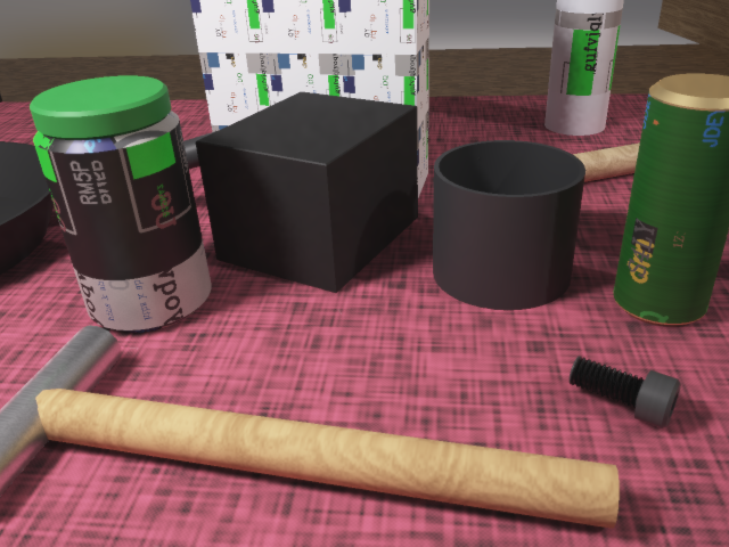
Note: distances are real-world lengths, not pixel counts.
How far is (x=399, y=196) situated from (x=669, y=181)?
0.192 metres

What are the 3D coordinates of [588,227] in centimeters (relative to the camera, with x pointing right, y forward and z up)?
(16.7, 49.6, 3.4)

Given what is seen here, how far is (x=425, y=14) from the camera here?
509 mm

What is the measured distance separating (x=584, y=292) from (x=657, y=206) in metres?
0.085

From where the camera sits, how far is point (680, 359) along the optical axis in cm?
36.1

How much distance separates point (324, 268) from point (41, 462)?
193mm

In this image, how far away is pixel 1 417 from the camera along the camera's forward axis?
1.006ft

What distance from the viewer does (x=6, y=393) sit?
362mm

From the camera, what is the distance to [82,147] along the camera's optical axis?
0.341 meters

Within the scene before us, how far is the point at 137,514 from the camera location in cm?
28.9

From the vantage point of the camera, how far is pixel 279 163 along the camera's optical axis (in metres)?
0.404

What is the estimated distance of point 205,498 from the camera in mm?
295

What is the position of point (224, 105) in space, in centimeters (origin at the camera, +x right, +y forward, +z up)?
(-11.4, 54.2, 13.7)

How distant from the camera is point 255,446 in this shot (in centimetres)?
29.1

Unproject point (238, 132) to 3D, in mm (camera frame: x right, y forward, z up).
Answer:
(-84, 441, 94)

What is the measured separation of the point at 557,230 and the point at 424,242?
0.400 feet
